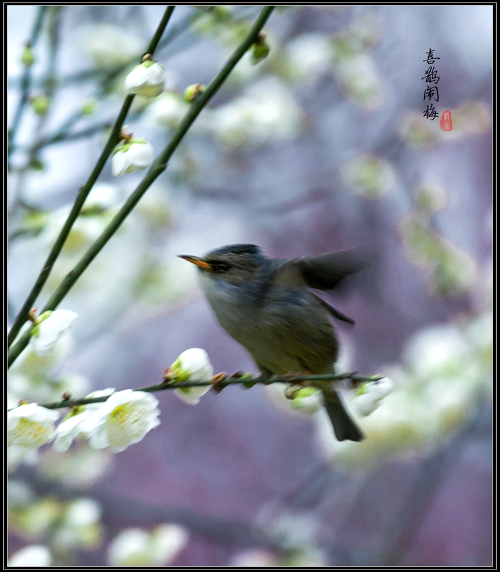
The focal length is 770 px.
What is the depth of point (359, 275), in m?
0.493
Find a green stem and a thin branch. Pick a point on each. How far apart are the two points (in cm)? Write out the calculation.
Green stem: at (145, 181), depth ~ 40.5 cm
Thin branch: at (222, 384), depth ~ 39.4 cm
Gap in the image plane ~ 11.2 cm
Depth gap = 40.5 - 39.4 = 1.1 cm
Total distance = sqrt(gap in the image plane**2 + depth gap**2) = sqrt(11.2**2 + 1.1**2) = 11.3 cm
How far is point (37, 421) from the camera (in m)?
0.396
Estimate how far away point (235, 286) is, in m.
0.540
